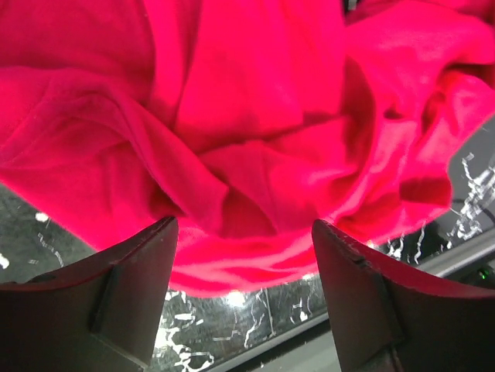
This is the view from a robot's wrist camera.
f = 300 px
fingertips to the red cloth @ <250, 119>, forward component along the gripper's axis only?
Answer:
0.040 meters.
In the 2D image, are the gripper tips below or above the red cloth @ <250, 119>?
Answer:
Below.
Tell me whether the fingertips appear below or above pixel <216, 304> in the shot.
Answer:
Above.
